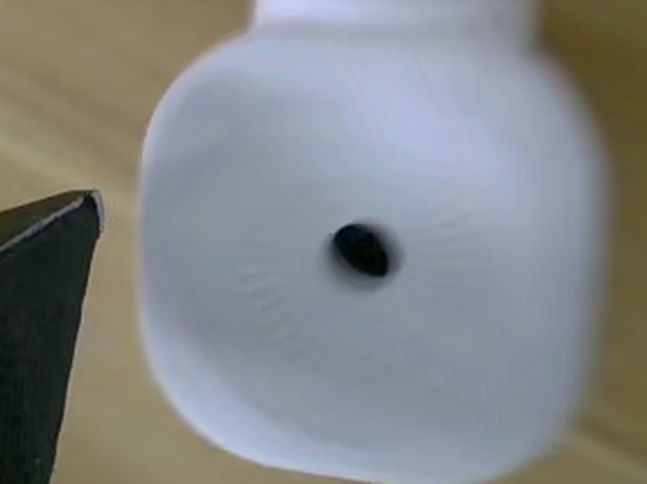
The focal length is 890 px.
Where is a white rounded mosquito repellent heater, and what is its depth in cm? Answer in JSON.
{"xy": [369, 263], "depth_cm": 9.3}
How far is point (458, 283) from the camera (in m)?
0.091
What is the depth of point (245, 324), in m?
0.092
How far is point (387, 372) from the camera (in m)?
0.094
